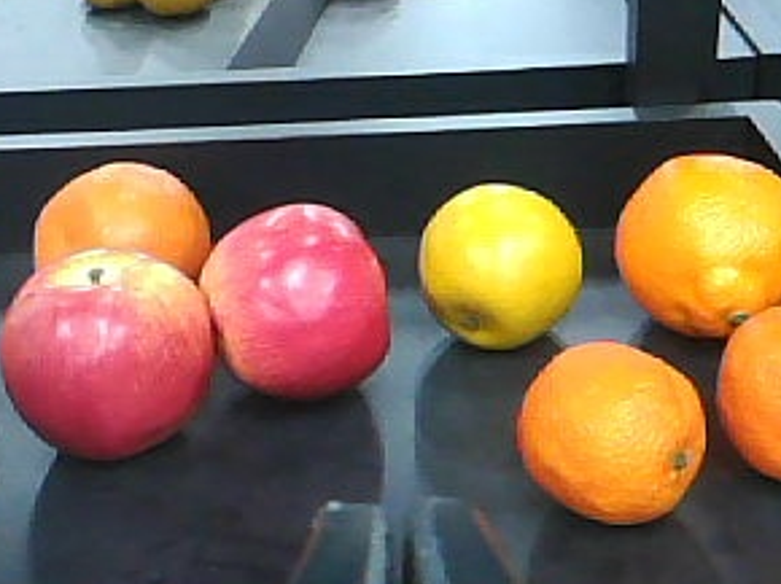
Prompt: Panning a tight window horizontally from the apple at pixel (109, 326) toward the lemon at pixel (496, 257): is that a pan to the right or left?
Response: right

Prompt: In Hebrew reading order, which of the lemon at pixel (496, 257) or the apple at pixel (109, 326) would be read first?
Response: the lemon

